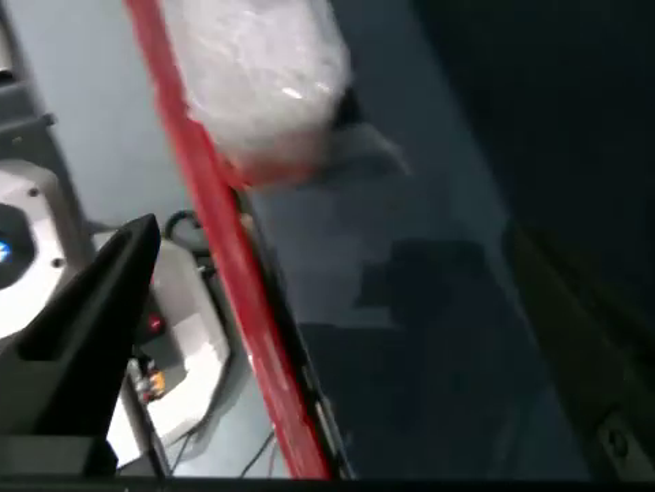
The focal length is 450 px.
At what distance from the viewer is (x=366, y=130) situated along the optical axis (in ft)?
0.83

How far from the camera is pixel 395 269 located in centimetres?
24.2

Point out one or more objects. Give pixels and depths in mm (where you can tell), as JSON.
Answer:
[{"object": "tub", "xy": [262, 82]}, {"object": "red strip", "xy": [229, 252], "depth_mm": 235}]

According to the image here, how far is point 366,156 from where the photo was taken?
0.25 m

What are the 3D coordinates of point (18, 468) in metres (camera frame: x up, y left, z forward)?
(-0.029, 0.040, 0.055)

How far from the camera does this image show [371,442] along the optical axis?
0.736 feet

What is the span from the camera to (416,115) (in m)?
0.26

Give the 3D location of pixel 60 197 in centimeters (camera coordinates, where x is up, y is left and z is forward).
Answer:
(4.0, 21.8, 34.8)

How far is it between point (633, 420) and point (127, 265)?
99 mm

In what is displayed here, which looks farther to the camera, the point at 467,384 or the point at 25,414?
the point at 467,384

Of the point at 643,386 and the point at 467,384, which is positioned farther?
the point at 467,384

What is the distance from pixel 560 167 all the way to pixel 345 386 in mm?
172

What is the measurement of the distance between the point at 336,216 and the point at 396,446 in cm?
12.1

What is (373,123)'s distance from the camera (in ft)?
0.84

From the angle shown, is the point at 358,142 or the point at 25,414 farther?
the point at 358,142

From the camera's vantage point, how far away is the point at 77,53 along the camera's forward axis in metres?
0.41

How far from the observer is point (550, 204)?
10.13 inches

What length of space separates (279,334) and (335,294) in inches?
1.42
